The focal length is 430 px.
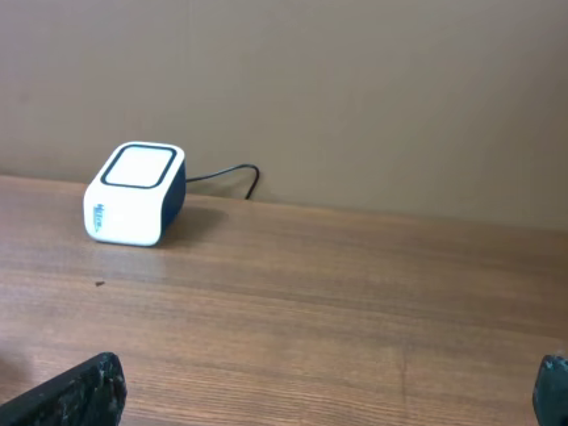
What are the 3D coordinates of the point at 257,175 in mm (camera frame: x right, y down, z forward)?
(-37, -55, 636)

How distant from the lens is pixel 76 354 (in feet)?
1.152

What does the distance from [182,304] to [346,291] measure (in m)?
0.164

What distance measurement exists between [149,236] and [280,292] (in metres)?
0.171

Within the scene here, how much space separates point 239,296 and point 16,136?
1.527 feet

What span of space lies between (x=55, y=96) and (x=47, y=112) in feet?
0.094

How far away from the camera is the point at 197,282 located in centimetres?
44.7

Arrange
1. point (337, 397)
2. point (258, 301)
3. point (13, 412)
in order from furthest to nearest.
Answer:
point (258, 301) → point (337, 397) → point (13, 412)

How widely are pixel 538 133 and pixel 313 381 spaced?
46.1 cm

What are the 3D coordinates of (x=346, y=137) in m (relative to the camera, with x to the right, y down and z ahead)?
(0.089, -0.106, 0.593)

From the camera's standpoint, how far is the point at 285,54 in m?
0.562

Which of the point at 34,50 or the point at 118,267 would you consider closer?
the point at 118,267

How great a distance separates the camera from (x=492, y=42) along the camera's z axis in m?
0.516

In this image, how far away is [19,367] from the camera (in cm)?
33.8

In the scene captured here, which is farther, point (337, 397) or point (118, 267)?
point (118, 267)

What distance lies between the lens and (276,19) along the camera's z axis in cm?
54.7

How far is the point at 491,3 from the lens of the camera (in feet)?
1.639

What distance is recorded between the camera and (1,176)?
26.91 inches

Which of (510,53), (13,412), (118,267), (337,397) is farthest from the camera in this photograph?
(510,53)

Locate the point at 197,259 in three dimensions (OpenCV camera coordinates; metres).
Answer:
(-0.094, 0.052, 0.487)

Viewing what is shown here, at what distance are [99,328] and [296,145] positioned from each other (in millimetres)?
347

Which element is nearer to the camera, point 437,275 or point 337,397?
point 337,397

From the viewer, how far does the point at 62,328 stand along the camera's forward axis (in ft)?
1.247
